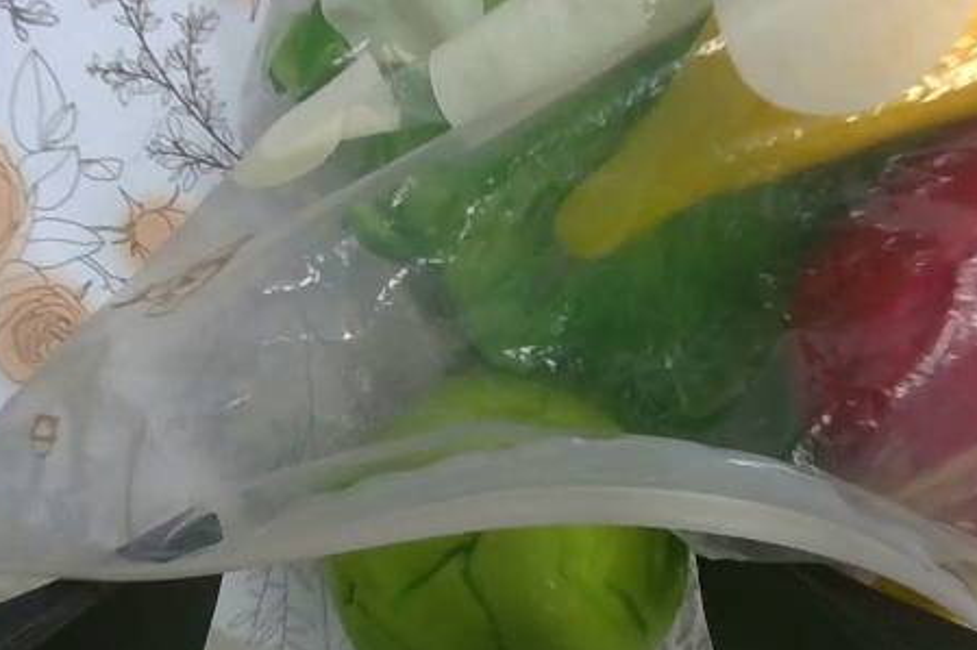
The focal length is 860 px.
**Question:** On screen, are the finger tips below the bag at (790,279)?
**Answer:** Yes.

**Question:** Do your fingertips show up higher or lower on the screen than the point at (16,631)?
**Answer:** The fingertips are higher in the picture.

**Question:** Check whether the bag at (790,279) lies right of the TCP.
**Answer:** Yes

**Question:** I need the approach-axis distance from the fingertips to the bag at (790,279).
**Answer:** 11 millimeters ahead.

